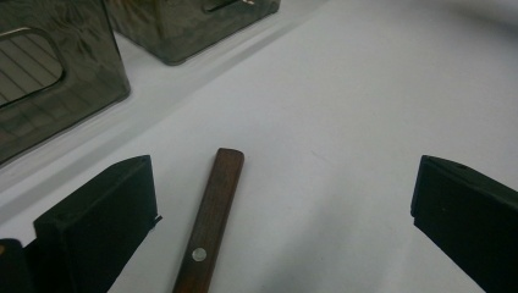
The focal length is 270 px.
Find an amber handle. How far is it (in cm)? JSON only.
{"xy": [198, 263], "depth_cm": 11.3}
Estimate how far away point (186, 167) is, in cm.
15.4
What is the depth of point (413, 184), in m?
0.17
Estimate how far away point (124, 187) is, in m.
0.07
